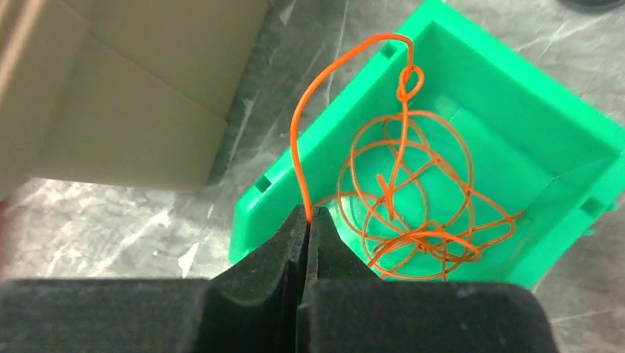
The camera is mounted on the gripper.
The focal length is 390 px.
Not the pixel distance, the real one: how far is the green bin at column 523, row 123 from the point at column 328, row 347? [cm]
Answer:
20.4
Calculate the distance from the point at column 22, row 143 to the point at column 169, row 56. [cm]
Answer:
8.4
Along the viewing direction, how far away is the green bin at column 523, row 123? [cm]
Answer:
19.8
